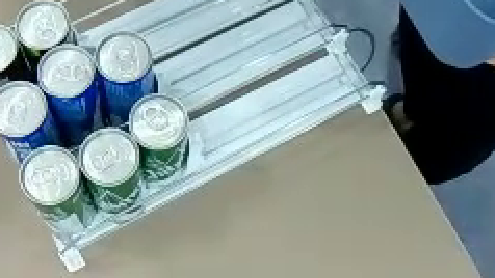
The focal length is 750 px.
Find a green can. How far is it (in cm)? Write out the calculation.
Pixel: (107, 158)
Opposite edges: (82, 171), (138, 171)
Apparent size = 138 - 82 = 56 px
Real size: about 4.8 cm
Depth = focal length * real size / apparent size = 750 * 4.8 / 56 = 64.3 cm
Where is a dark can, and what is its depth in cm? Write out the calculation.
Pixel: (125, 71)
Opposite edges: (102, 81), (153, 72)
Apparent size = sqrt((153 - 102)^2 + (81 - 72)^2) = 52 px
Real size: about 4.7 cm
Depth = focal length * real size / apparent size = 750 * 4.7 / 52 = 67.8 cm
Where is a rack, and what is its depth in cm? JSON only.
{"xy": [250, 57], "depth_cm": 82.4}
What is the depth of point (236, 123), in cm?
79.3
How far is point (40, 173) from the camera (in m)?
0.60
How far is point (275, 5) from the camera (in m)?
0.85
